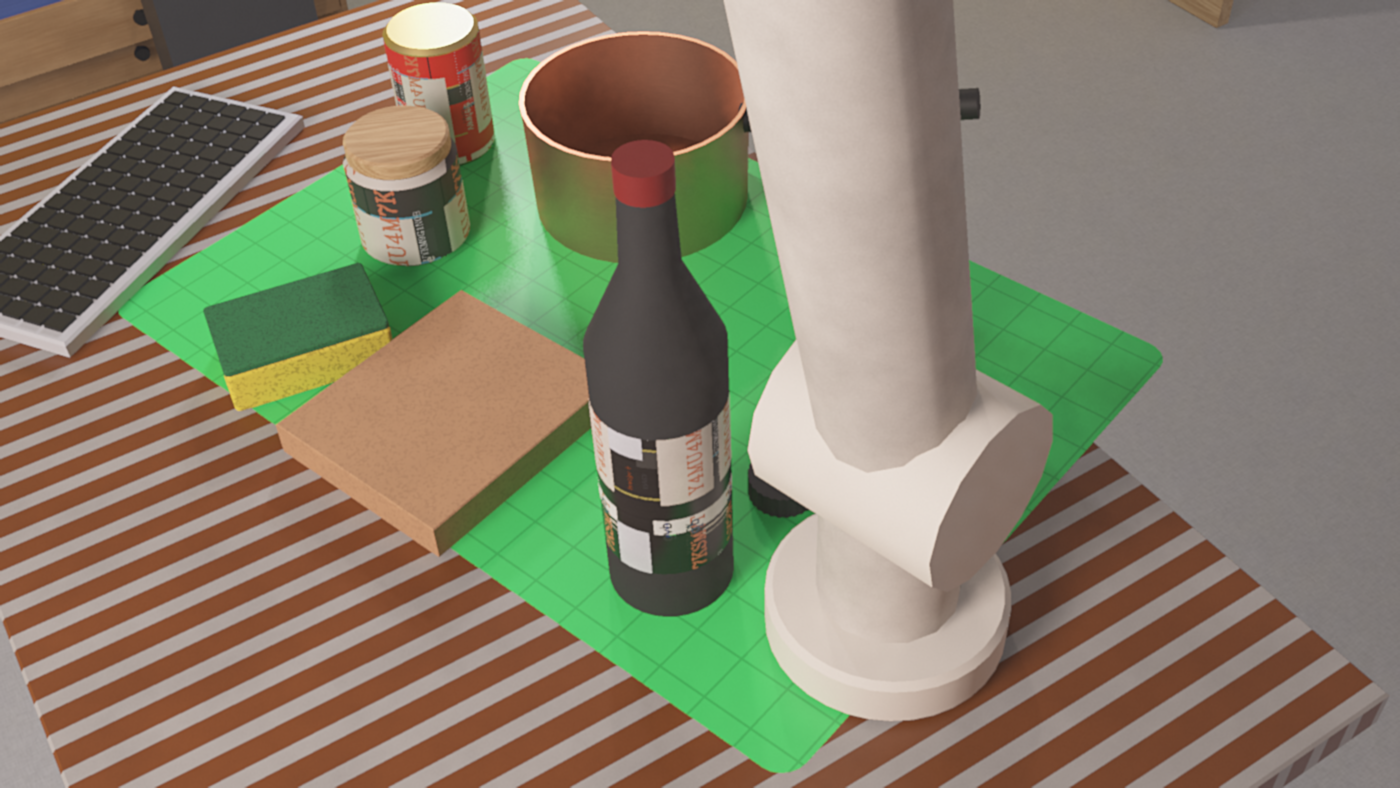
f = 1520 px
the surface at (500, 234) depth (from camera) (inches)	46
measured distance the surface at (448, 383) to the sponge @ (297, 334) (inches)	4
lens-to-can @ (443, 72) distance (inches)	46
